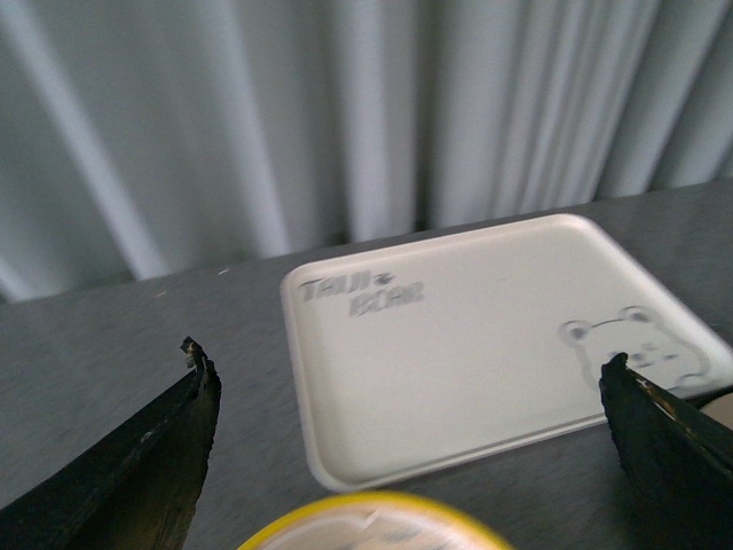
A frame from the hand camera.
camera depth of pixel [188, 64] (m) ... 0.431
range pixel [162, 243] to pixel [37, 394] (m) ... 0.199
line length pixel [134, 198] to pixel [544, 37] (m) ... 0.460
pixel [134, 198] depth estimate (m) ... 0.488
